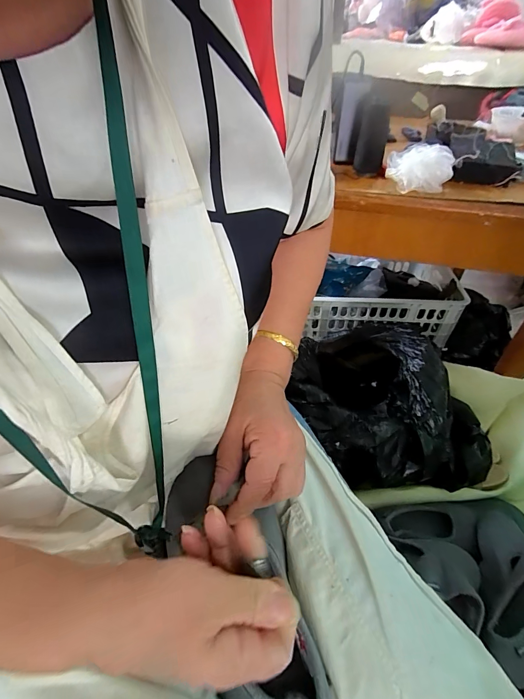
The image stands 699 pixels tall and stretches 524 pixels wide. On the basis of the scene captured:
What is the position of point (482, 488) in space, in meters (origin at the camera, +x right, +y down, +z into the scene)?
(0.435, 0.274, 0.679)

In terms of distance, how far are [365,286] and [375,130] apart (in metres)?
0.42

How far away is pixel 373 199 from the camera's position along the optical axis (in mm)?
562

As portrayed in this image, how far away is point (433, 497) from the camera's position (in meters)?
0.67

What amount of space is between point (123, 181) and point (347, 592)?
32.4 centimetres

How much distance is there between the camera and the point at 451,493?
0.66m

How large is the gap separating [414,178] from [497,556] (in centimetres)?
63.6

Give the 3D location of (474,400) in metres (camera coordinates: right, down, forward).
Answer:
(0.501, 0.119, 0.808)

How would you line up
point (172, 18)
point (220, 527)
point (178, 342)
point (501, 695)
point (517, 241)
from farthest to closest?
point (517, 241) > point (501, 695) > point (220, 527) > point (178, 342) > point (172, 18)

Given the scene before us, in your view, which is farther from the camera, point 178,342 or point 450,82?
point 450,82

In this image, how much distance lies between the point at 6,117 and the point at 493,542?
2.632 ft

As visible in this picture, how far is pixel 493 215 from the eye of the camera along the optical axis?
525 millimetres

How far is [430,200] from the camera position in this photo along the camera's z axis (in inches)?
21.71

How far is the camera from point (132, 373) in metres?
0.20

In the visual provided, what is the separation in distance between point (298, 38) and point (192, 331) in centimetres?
17.2

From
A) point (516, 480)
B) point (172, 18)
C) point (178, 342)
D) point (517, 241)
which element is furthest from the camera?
point (516, 480)

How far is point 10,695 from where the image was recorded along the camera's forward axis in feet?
0.79

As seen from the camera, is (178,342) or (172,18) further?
(178,342)

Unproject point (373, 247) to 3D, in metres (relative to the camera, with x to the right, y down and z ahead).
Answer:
(0.194, -0.179, 0.601)

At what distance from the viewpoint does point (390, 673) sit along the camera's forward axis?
0.24 meters

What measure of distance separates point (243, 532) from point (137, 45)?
26.3cm

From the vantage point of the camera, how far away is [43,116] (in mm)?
123

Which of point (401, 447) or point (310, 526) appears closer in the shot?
point (310, 526)
